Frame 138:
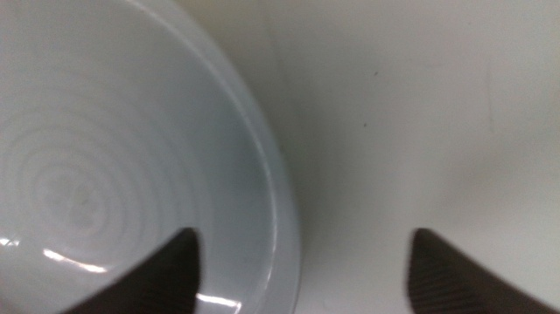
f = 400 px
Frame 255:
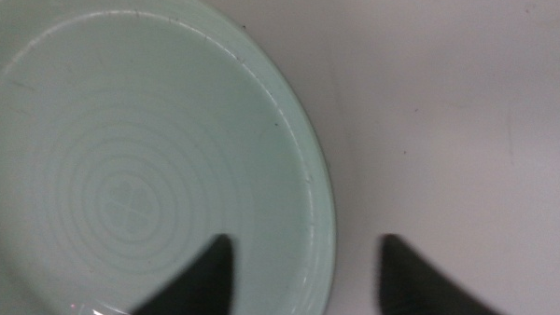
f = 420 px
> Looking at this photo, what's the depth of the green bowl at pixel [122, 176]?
~0.186 m
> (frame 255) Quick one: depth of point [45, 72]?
~0.188 m
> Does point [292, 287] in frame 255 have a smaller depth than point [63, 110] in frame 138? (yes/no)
no
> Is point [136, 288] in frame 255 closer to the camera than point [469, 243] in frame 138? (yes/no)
no
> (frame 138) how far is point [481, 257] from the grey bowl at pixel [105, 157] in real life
~0.138 m
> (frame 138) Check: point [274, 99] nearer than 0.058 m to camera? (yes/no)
no
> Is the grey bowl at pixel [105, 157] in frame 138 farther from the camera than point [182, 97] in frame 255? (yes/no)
no
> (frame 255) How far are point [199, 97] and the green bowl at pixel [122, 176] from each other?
~0.051 m
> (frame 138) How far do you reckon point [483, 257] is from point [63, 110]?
~0.156 m
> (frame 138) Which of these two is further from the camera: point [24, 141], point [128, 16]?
point [24, 141]
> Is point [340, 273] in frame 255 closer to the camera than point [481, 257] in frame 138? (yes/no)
no
